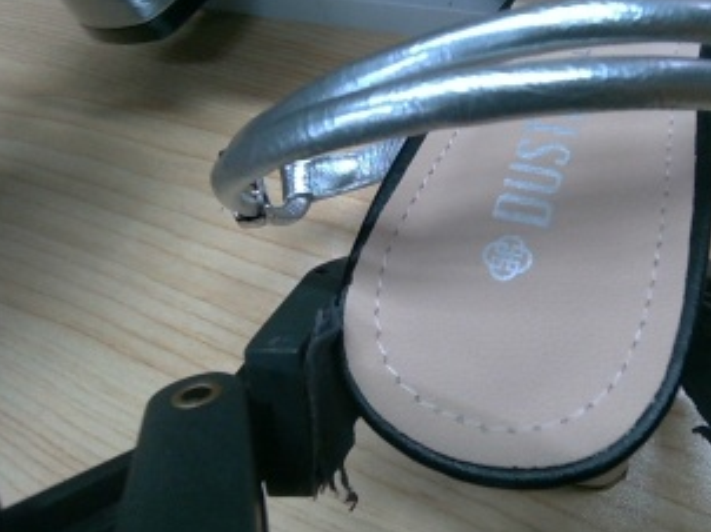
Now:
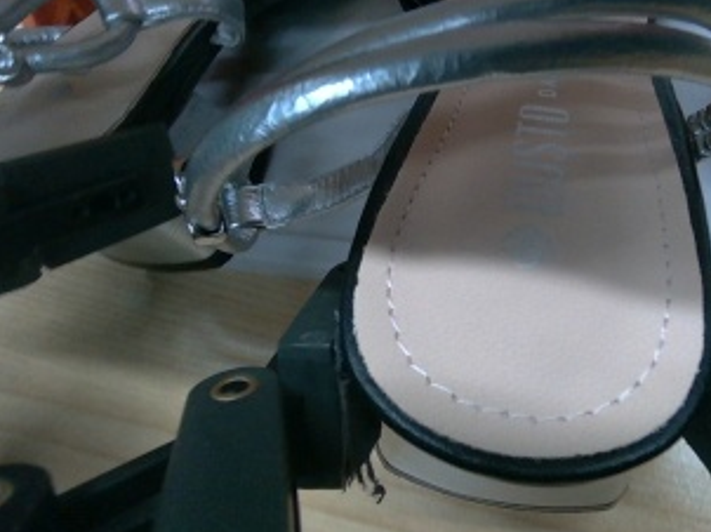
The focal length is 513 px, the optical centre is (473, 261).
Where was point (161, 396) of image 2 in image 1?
[221, 110]
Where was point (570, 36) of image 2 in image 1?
moved
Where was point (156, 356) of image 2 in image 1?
[222, 81]
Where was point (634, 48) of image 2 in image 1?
on the gripper
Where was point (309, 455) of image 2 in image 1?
on the gripper
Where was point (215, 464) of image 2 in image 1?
on the gripper
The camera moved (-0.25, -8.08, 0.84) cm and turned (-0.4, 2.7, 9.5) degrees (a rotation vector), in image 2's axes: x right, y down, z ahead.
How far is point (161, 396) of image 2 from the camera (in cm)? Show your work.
In image 1: (221, 110)
Lens distortion: small
With the camera's turn undone = (221, 110) rotated by (0.4, -2.7, -9.5) degrees = (167, 149)
Shift in y = 149 - 396 = -247 px
Pixels from centre = 149 - 261 = -112 px
Depth = (focal length * move down - pixels from centre * move ahead) / shift = (513 * (-8.08) - (-112) * 0.84) / (-247) = (-4145.04 - (-94.08)) / (-247) = -4050.96 / (-247) = 16.4 cm
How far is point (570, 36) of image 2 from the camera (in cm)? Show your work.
In image 1: it moved, so can't triangulate
Depth by eye ≈ 5.6 cm
